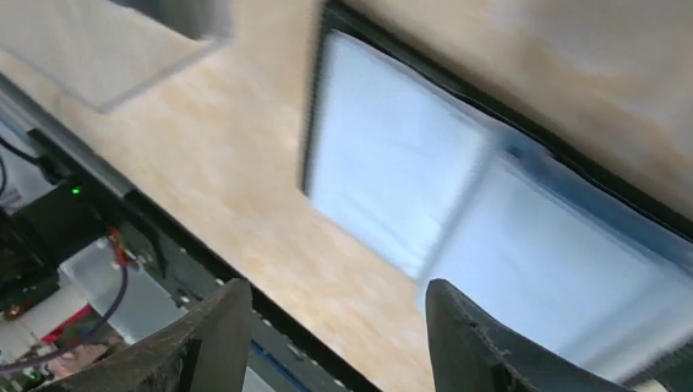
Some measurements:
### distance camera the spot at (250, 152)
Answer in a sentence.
The spot at (250, 152) sits about 0.275 metres away.

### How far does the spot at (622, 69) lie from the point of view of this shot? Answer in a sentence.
The camera is 0.129 metres from the spot at (622, 69).

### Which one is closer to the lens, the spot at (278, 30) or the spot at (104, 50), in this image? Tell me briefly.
Should be the spot at (278, 30).

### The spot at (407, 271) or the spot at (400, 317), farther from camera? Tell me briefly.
The spot at (400, 317).

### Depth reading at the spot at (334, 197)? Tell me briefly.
Estimated at 0.228 metres.

